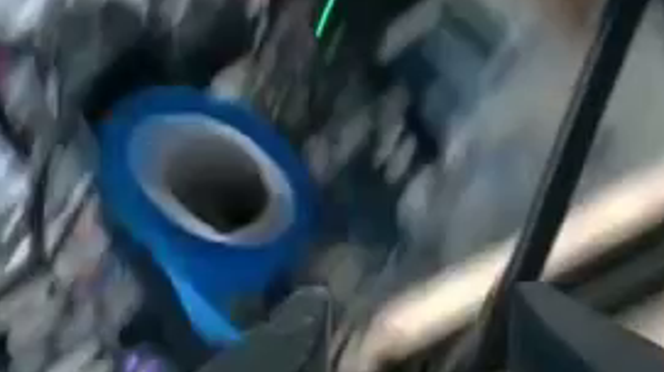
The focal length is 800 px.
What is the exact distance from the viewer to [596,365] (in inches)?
3.13

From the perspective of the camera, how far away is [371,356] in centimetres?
65.5

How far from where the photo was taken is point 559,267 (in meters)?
0.63

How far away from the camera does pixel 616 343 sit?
0.08 m

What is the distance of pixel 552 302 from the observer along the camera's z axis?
0.10m

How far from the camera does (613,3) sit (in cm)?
50.3

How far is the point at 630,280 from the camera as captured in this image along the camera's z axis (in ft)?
1.89

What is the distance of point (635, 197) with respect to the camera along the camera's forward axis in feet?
2.22
